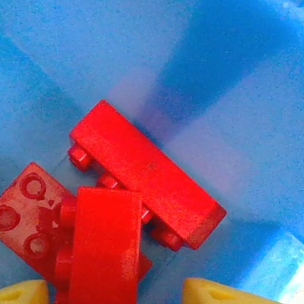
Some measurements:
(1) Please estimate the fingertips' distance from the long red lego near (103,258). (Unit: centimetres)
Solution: around 1.7 centimetres
